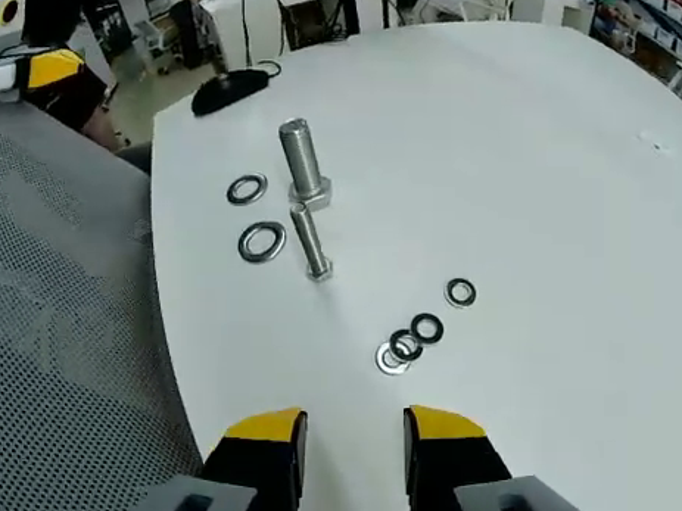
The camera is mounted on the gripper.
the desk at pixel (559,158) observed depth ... 23.3 centimetres
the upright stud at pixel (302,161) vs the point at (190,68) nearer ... the upright stud at pixel (302,161)
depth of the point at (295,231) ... 21.6 centimetres
